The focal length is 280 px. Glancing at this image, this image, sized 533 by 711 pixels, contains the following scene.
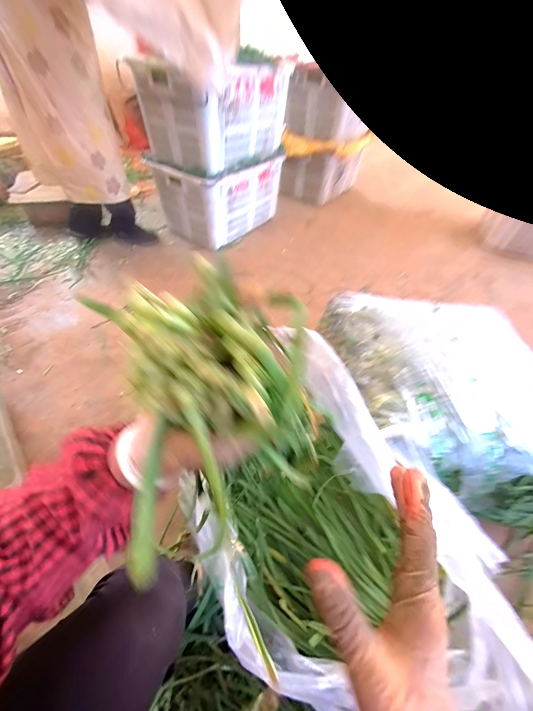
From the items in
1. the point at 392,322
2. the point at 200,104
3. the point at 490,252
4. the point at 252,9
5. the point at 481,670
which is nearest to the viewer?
the point at 481,670

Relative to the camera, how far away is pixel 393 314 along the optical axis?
2.577ft

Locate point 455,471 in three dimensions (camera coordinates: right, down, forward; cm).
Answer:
(40.1, 24.6, 59.6)

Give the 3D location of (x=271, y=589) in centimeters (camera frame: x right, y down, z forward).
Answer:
(0.9, 40.2, 48.3)

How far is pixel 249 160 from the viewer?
1.320 meters

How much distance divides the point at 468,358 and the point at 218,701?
32.80 inches

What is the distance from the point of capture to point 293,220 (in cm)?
169.8

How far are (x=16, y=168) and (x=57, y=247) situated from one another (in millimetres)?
544

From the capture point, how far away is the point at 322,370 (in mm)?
462

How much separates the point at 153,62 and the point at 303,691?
1669 mm

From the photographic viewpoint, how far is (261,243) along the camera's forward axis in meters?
1.542

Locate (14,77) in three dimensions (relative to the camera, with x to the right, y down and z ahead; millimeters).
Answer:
(-870, -960, 972)

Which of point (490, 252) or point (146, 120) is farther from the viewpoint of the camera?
point (490, 252)

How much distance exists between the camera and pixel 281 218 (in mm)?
1699

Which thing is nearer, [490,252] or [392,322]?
[392,322]

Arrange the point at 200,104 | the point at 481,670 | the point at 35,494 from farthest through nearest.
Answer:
1. the point at 200,104
2. the point at 481,670
3. the point at 35,494

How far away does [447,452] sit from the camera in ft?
1.926

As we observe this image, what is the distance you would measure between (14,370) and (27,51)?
1030 millimetres

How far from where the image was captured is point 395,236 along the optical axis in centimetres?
166.7

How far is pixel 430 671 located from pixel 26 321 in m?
1.422

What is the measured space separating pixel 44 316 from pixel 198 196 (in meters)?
0.837

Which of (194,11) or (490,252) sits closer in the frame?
(194,11)

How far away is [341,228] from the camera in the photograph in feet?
5.550
